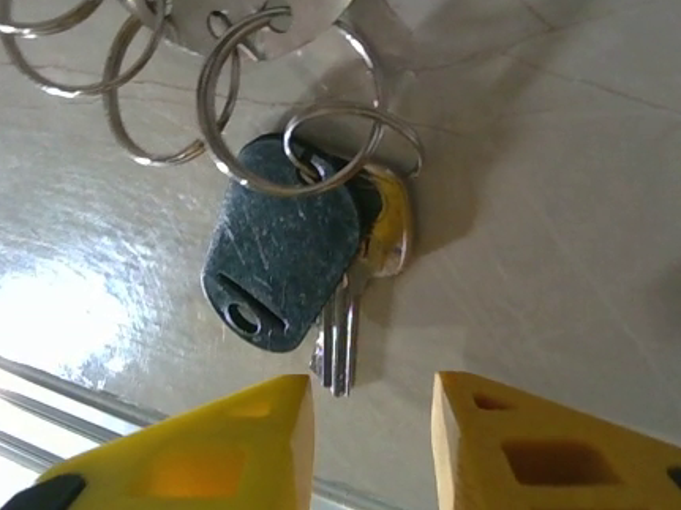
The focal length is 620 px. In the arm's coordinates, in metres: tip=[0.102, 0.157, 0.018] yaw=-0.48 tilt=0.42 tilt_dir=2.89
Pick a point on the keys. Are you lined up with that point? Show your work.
Keys: at (277, 259)
Where the gripper would land: (398, 353)
Error right in the image ~ -0.018 m
Error up in the image ~ 0.018 m
Image right, in the arm's axes = (cos(yaw), sin(yaw)) = (cos(-0.48), sin(-0.48)) = (0.887, -0.462)
Image up, in the arm's axes = (-sin(yaw), cos(yaw)) = (0.462, 0.887)
Move = error right * image right + error up * image up = -0.018 * (0.887, -0.462) + 0.018 * (0.462, 0.887) = (-0.008, 0.024) m
New position = tip + move = (0.102, 0.157) + (-0.008, 0.024) = (0.094, 0.181) m
Distance to move = sqrt((-0.008)**2 + 0.024**2) = 0.025 m
Lined up (within 0.02 m)? 0.025 >= 0.02, so no
